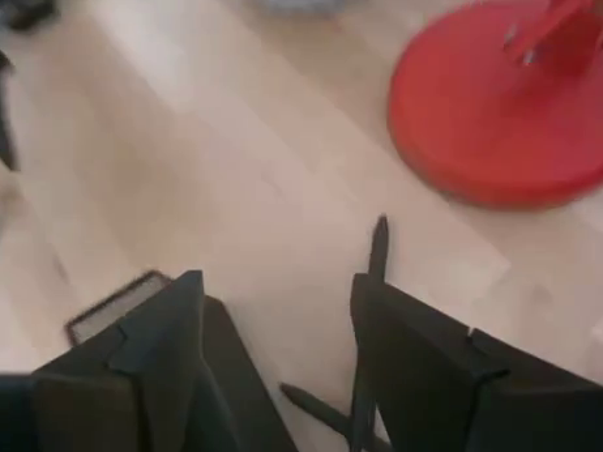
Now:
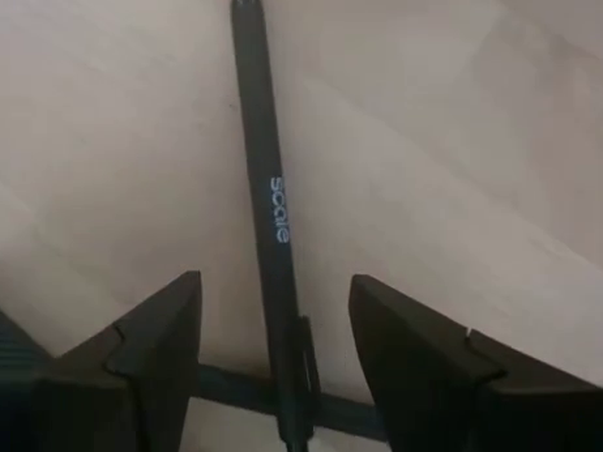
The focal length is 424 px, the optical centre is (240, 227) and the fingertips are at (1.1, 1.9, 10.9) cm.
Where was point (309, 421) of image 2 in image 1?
[365, 442]
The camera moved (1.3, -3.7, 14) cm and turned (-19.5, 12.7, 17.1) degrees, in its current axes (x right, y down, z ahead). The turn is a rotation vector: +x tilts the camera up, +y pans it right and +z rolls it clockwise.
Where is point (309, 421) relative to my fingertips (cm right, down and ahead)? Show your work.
Match in image 1: (365, 442)
Lens distortion: small
Without the rotation = (365, 442) rotated by (19.5, -12.7, -17.1) degrees = (291, 252)
Disparity in y = 252 - 421 = -169 px
Pixels from centre = 252 - 227 = 25 px
Depth = (focal length · move down - pixels from centre · move ahead) / disparity = (424 · (-3.7) - 25 · 14) / (-169) = (-1568.8 - 350) / (-169) = -1918.8 / (-169) = 11.4 cm
Right of the camera = (x - centre x) · depth / focal length = (309 - 240) · 11.4 / 424 = 1.9 cm
Down from the camera = (y - centre y) · depth / focal length = (421 - 227) · 11.4 / 424 = 5.2 cm
From the fingertips = (right, down, depth) - fingertips = (1.9, 5.2, 11.4) - (1.1, 1.9, 10.9) = (0.8, 3.3, 0.5) cm
Would closing now pinch that exact spot? no
